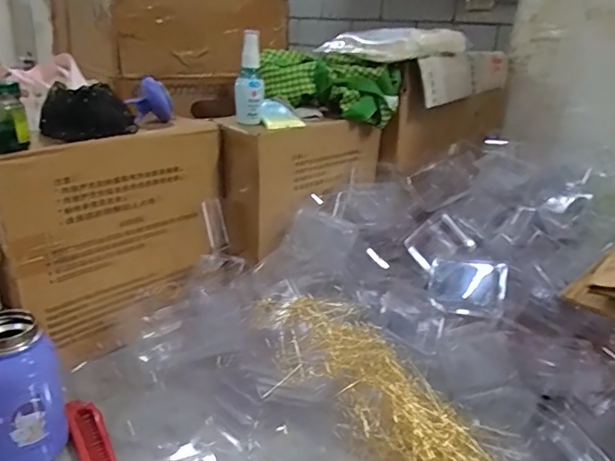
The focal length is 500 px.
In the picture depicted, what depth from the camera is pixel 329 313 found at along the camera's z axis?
549mm

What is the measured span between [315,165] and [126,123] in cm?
27.0

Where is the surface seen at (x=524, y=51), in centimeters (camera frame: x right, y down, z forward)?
(43.5, -35.9, 100.6)

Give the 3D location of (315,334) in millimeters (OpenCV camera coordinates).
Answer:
(8, 111, 533)

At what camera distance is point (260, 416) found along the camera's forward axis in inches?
20.86

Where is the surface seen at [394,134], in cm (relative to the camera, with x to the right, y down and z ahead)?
(14.7, -16.1, 84.2)

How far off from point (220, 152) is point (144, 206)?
12.6 centimetres

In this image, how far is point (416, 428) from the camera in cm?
48.0

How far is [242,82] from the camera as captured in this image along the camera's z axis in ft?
2.249

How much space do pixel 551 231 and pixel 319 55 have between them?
17.35 inches

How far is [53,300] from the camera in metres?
0.573

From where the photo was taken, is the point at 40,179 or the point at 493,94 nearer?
the point at 40,179

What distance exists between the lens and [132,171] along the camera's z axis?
59.6 cm

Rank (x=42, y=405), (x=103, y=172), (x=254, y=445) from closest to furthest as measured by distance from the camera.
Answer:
(x=42, y=405) → (x=254, y=445) → (x=103, y=172)

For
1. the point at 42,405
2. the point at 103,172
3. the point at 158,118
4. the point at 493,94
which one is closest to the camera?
the point at 42,405

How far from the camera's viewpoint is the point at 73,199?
0.556 meters

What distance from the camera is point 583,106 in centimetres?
92.8

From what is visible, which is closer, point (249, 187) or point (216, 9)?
point (249, 187)

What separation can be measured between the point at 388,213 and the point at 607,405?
352 millimetres

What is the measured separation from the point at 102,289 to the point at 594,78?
898 mm

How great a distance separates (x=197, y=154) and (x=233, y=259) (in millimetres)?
148

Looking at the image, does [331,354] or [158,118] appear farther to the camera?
[158,118]

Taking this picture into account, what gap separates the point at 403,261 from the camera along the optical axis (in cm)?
73.4
